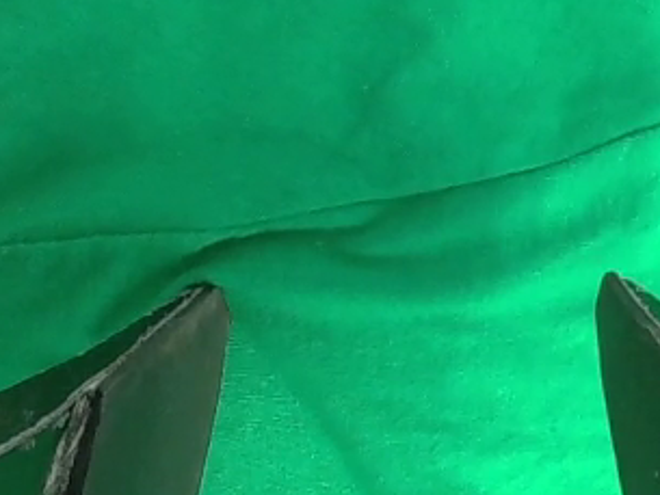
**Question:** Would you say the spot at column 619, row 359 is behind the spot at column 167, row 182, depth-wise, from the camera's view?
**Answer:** nope

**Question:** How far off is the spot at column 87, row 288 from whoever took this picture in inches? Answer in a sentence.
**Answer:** Looking through the camera, the spot at column 87, row 288 is about 6.0 in away.

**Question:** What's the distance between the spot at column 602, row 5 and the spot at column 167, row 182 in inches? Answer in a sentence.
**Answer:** The 3D distance between the spot at column 602, row 5 and the spot at column 167, row 182 comes to 3.5 in.

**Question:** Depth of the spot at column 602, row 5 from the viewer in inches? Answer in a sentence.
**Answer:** The range from the camera to the spot at column 602, row 5 is 6.3 in.

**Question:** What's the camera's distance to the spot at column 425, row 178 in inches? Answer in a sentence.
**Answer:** The depth at the spot at column 425, row 178 is 6.4 in.

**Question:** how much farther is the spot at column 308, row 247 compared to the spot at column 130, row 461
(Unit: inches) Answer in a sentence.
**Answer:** The depth gap between the spot at column 130, row 461 and the farther spot at column 308, row 247 is 2.2 in.

